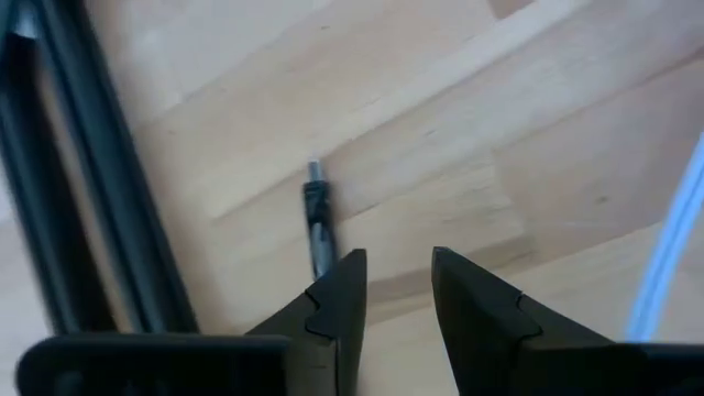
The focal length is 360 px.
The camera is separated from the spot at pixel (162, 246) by 18.7 centimetres.
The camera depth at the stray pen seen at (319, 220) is 16.0 centimetres.
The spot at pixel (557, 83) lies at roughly 13.7 centimetres from the camera.
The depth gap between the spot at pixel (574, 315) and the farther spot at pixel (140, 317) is 5.0 centimetres.
